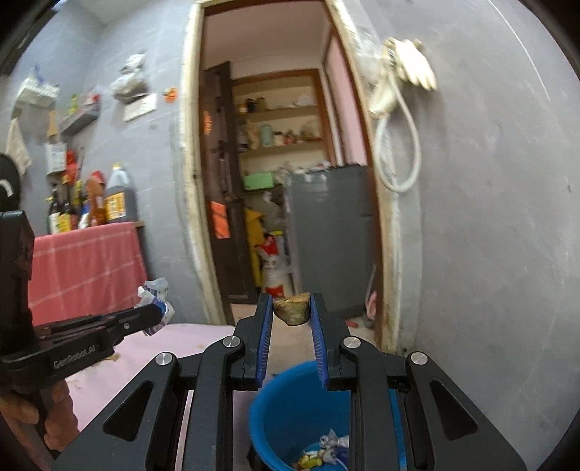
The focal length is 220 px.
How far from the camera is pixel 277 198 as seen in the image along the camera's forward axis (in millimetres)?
1688

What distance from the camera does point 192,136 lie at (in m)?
0.723

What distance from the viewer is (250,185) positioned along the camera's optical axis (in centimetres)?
182.1

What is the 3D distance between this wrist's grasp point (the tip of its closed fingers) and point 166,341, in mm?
329

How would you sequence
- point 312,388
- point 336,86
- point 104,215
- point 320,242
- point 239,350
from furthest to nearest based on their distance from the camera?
point 336,86, point 320,242, point 104,215, point 312,388, point 239,350

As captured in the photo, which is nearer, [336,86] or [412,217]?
[412,217]

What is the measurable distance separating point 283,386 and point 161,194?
75.9cm

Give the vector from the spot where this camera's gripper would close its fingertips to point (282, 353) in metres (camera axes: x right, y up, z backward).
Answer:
(-0.028, -0.523, -0.888)

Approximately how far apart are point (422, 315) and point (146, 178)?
1.230 metres

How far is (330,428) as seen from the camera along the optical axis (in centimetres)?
37.4

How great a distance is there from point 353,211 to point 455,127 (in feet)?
2.390

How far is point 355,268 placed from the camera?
1.165 meters

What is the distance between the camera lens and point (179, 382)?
0.205ft

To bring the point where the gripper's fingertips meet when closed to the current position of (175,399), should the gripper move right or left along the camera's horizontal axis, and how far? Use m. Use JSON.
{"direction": "left", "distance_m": 0.040}

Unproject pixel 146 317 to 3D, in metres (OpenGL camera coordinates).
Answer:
(-0.112, -0.060, -0.143)

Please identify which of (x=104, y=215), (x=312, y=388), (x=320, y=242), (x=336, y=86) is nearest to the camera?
(x=312, y=388)

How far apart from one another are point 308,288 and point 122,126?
1.236 meters

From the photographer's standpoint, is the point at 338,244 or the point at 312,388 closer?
the point at 312,388

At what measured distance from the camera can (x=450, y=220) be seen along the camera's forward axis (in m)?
0.543

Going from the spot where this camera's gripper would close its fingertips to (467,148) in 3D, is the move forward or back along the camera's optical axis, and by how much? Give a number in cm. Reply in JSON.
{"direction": "forward", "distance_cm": 27.0}

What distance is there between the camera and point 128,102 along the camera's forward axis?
0.653 meters

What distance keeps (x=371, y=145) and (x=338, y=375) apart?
0.849 metres

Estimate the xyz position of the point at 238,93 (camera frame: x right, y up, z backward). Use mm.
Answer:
(-506, 1529, -1886)

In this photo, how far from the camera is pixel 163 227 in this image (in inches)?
29.75

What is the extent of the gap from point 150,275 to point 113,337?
821 mm

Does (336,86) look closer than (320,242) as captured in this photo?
No

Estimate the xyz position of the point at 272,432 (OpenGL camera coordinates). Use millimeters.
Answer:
(-24, -298, -253)
